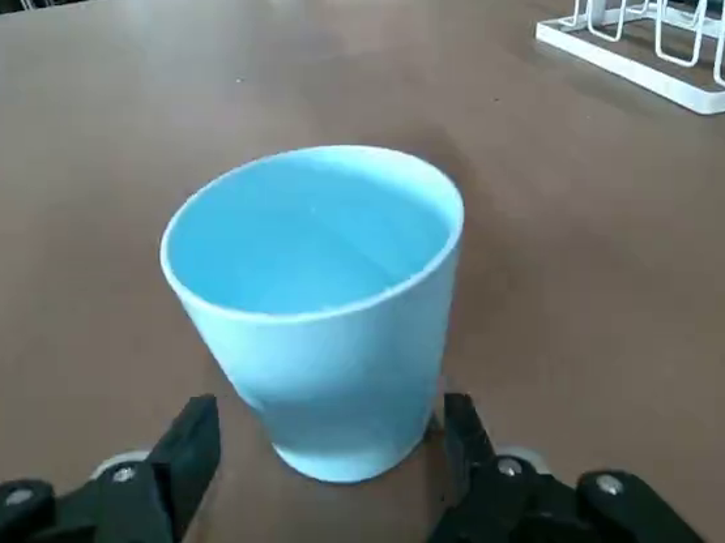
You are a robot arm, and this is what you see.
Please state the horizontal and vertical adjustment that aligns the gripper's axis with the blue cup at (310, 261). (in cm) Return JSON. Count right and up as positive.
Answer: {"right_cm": -0.9, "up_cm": 4.2}
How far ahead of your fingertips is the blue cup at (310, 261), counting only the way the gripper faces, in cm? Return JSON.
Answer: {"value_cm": 2.1}
